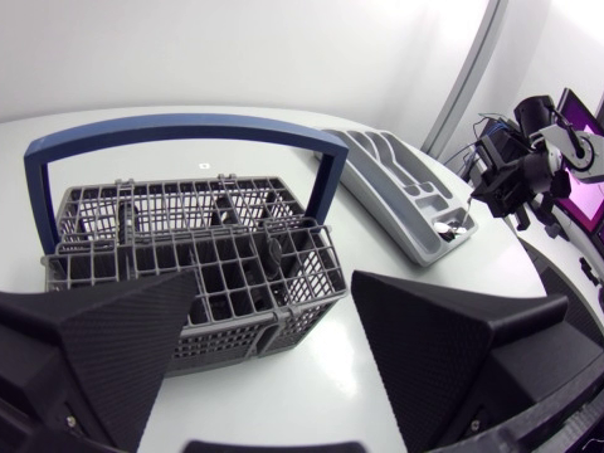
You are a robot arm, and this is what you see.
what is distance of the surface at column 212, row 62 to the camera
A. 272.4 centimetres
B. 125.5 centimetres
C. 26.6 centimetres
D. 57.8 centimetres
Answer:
D.
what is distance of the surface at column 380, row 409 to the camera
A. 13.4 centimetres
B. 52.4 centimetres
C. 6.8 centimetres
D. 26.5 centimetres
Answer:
D.
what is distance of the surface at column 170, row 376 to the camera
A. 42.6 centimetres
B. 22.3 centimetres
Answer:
B.
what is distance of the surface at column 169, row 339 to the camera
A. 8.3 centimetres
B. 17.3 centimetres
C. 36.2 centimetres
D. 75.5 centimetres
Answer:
A.
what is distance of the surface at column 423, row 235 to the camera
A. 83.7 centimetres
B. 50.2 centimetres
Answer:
B.
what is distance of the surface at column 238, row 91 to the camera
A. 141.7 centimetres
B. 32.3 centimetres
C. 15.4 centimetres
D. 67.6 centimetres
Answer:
D.
